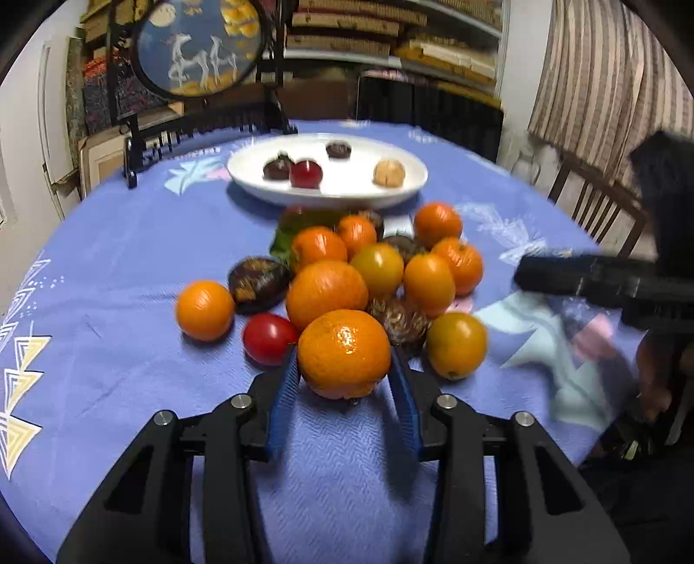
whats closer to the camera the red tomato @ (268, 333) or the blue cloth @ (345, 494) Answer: The blue cloth
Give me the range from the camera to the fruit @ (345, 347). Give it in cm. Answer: Around 10.1 centimetres
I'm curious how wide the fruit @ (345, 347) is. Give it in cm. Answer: Around 3.8 centimetres
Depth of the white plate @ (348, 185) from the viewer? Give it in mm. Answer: Around 320 millimetres
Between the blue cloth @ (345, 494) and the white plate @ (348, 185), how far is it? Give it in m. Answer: Around 0.317 metres
